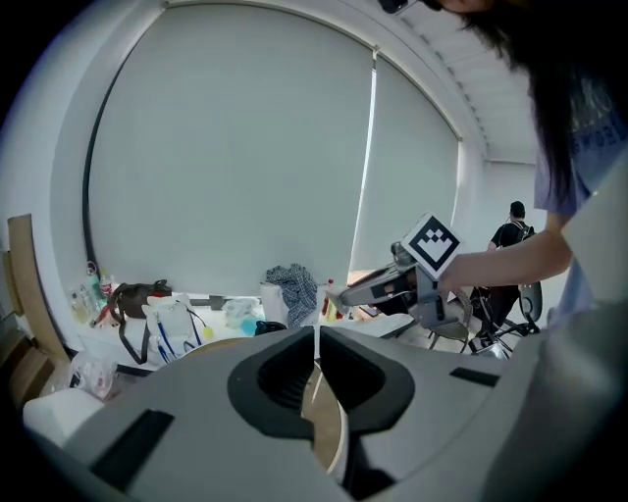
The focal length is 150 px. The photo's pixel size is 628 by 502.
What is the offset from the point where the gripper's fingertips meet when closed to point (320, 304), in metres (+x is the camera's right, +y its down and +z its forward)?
(0.020, 0.245, 0.702)

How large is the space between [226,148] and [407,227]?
1402 mm

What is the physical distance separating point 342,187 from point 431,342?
67.49 inches

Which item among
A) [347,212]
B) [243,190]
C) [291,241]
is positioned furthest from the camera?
[347,212]

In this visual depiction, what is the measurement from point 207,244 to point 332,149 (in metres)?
0.831

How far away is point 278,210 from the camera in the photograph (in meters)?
0.721

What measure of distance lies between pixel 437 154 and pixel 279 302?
2.012 meters

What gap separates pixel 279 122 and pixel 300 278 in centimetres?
79.7

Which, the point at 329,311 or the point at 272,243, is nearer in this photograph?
the point at 272,243

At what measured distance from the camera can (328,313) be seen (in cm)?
85.5

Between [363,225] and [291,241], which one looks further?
[363,225]

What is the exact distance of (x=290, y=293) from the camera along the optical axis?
706 mm

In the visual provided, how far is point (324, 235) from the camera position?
85.5cm

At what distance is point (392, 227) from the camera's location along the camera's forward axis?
1087 millimetres

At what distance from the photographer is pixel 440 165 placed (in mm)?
1201

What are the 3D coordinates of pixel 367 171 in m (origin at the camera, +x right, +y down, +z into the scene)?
(0.340, -0.529, 0.870)

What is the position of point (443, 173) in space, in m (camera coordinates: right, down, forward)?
(1.446, -0.897, 1.253)

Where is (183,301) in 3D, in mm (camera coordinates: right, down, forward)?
(-587, 223, 517)

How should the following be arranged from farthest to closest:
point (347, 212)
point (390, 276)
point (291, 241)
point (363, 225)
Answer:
1. point (363, 225)
2. point (347, 212)
3. point (291, 241)
4. point (390, 276)

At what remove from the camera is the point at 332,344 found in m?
0.087

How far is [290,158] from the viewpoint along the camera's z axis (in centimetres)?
67.3

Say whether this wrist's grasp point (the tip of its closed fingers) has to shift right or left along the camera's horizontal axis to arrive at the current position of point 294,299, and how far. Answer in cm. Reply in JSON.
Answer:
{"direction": "left", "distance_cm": 10.9}

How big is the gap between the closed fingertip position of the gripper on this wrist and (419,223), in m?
0.167

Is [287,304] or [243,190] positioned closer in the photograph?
[243,190]

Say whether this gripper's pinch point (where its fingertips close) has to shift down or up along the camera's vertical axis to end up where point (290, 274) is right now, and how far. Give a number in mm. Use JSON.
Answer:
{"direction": "down", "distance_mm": 55}

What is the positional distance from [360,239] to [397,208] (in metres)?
0.437

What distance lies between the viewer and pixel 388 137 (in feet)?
2.830
